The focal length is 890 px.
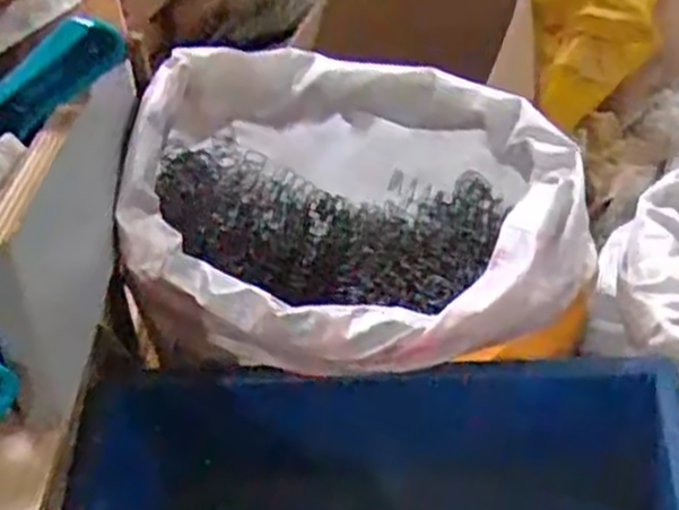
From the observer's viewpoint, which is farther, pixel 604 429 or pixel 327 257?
pixel 327 257

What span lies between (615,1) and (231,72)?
175.2 centimetres

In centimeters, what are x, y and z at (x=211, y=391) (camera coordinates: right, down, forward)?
(-9.4, 10.1, 66.4)

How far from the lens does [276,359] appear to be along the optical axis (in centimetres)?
60.4

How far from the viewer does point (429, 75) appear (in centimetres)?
79.3

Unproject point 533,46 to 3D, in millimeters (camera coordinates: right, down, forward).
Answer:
(588, -629, 2659)

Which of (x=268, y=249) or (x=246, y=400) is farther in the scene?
(x=268, y=249)

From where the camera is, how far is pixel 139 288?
65.0cm

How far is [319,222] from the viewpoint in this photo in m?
1.025

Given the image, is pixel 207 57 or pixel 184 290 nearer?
pixel 184 290

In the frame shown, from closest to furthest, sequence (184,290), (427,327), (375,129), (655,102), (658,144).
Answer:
(427,327), (184,290), (375,129), (658,144), (655,102)

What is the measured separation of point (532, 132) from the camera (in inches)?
27.94

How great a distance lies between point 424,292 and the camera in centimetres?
76.5

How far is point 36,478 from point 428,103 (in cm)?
50.4

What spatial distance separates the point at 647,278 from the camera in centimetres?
63.4

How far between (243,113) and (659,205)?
462 mm

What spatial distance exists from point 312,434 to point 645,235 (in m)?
0.296

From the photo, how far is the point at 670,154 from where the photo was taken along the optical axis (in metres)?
2.507

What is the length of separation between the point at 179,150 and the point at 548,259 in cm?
47.4

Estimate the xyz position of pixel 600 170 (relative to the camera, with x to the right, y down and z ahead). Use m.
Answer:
(0.640, -0.208, 2.148)

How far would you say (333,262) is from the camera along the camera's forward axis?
101.5cm

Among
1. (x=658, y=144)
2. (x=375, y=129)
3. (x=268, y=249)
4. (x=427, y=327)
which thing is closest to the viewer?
(x=427, y=327)

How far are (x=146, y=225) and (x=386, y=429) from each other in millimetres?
241
